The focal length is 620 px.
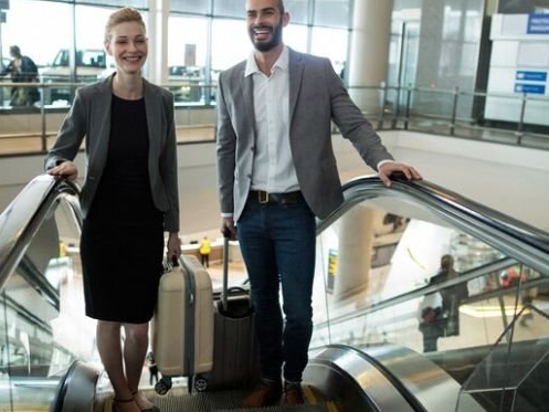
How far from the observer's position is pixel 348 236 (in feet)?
40.3

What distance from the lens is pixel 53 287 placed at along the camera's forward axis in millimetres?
4847

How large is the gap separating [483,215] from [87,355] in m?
4.21

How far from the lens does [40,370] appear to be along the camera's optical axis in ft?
9.14

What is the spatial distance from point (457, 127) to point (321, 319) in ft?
28.2

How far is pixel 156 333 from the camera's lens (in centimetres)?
292

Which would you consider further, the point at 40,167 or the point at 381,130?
the point at 381,130

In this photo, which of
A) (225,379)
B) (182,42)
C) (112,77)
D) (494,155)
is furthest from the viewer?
(182,42)

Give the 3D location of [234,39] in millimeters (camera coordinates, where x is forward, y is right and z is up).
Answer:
(16084, -1043, 4374)

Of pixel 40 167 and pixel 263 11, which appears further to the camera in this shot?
pixel 40 167

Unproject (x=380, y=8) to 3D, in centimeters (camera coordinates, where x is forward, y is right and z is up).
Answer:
(1555, 268, 501)

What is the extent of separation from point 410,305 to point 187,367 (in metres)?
2.30

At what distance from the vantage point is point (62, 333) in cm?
493

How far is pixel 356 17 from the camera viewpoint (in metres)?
15.7

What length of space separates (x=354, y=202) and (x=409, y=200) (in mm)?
542

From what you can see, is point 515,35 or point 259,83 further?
point 515,35

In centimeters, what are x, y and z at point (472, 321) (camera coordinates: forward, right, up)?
(388, 123, -72)

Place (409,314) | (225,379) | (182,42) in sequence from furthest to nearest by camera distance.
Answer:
(182,42)
(409,314)
(225,379)

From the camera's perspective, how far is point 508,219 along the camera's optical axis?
6.41 feet

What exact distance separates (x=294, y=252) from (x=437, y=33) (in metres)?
14.8

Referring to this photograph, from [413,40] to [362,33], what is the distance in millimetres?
1929

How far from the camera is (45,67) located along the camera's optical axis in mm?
12800

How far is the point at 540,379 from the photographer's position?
2095mm
